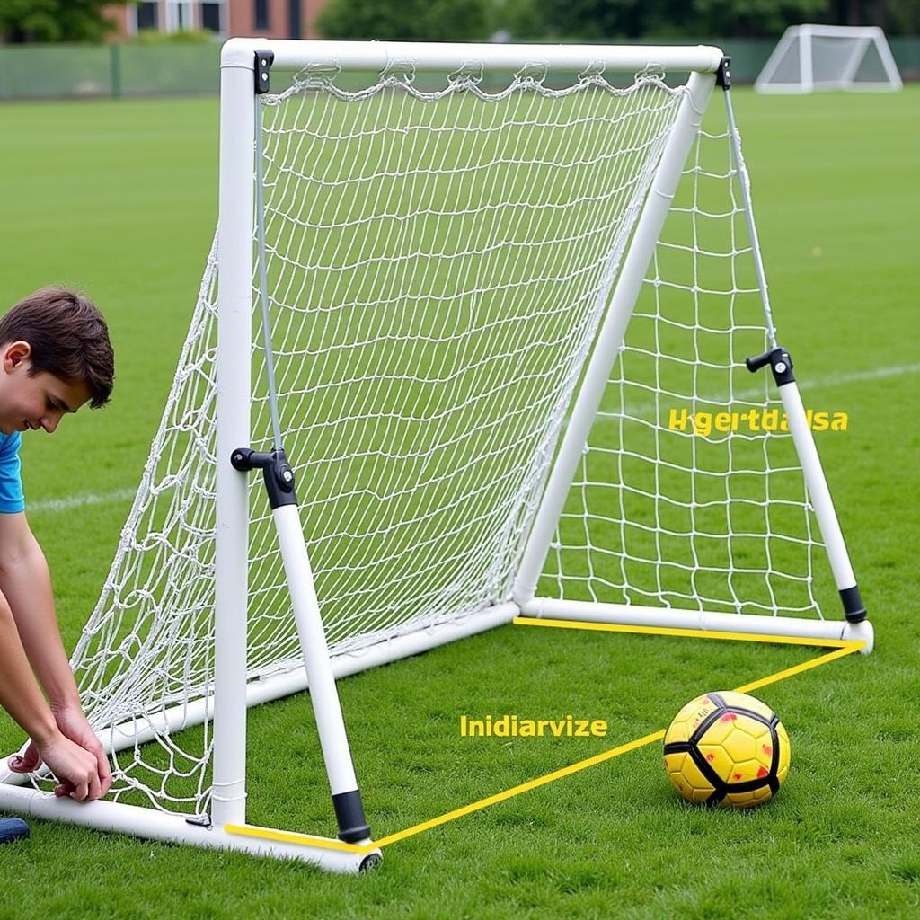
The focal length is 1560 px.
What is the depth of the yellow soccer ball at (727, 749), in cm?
396.1
